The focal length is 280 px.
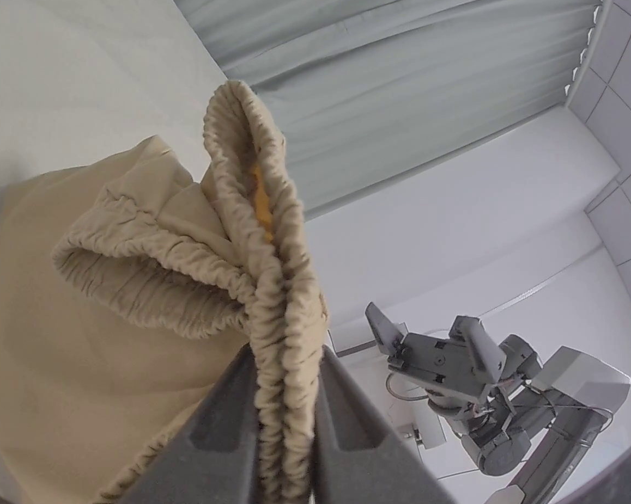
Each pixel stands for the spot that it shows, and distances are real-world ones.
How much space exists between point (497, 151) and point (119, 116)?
8.194 ft

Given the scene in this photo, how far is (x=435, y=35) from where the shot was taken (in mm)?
1077

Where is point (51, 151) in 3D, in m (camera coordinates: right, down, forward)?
(-0.249, -0.085, 0.187)

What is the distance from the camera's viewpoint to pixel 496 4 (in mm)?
940

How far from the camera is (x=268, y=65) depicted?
3.369 feet

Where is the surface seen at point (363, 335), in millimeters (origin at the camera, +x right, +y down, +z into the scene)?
(416, 719, 2438)

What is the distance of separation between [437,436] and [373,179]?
2.081 meters

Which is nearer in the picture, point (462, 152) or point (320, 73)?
point (320, 73)

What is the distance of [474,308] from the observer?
239.8 cm

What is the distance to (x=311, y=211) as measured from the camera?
7.012 feet

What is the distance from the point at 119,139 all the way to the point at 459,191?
2200 millimetres

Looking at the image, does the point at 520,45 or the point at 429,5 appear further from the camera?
the point at 520,45

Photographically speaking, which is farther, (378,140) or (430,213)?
(430,213)

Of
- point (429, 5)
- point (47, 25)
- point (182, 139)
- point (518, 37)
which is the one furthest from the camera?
point (518, 37)

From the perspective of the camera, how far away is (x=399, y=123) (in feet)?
5.185

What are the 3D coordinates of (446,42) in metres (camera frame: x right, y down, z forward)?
(0.698, -1.012, 1.127)

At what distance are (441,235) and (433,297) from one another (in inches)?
27.57

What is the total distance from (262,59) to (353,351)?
2.229 m

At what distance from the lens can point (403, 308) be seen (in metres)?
2.489

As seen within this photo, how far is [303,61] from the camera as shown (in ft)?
3.436

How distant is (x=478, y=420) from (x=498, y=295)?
253.2 centimetres

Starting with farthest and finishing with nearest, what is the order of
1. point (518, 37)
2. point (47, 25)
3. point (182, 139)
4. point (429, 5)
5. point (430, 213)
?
point (430, 213), point (518, 37), point (429, 5), point (182, 139), point (47, 25)

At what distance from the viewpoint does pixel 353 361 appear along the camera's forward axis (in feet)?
8.304
